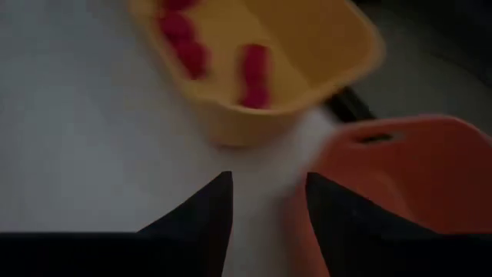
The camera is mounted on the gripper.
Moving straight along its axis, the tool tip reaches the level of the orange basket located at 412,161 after 0.073 m.
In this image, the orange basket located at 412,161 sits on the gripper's right.
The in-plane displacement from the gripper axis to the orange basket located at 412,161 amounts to 0.112 m right and 0.025 m down.
